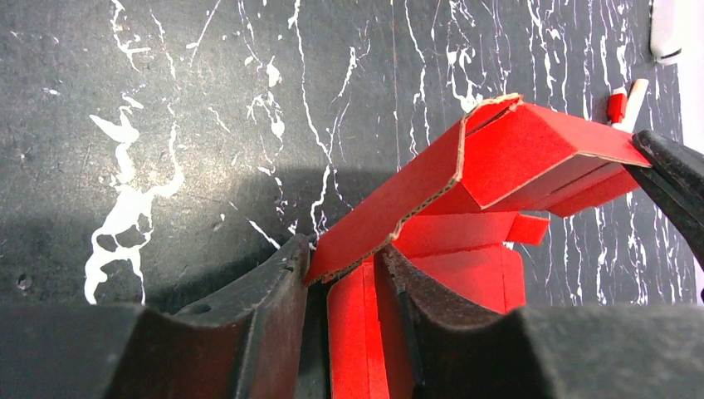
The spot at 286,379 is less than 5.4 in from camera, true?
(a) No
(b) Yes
(b) Yes
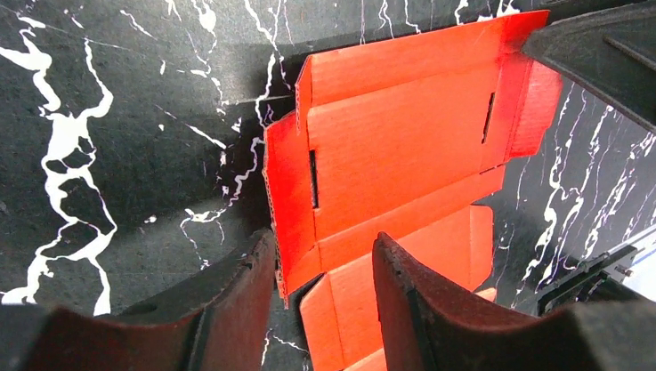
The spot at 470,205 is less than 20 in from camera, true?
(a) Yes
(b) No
(a) Yes
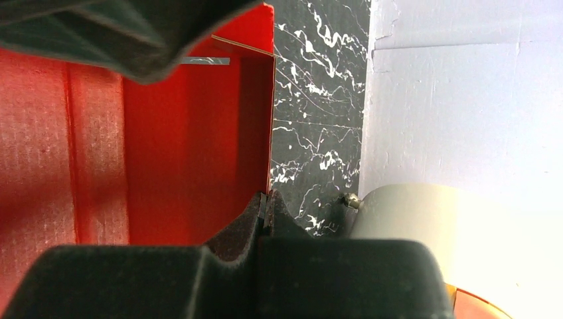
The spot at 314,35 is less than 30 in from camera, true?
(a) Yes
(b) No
(a) Yes
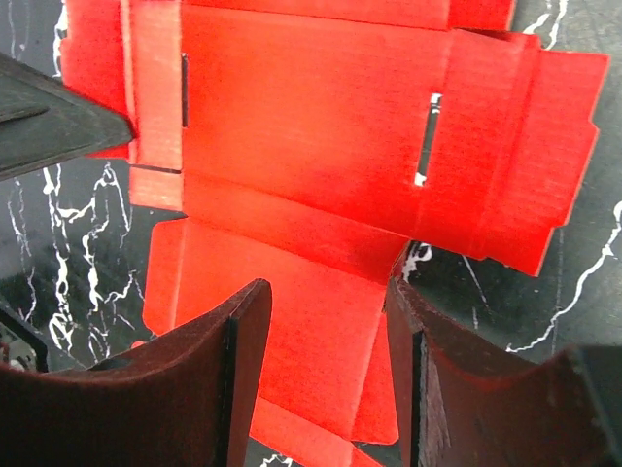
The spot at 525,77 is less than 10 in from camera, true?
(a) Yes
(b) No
(a) Yes
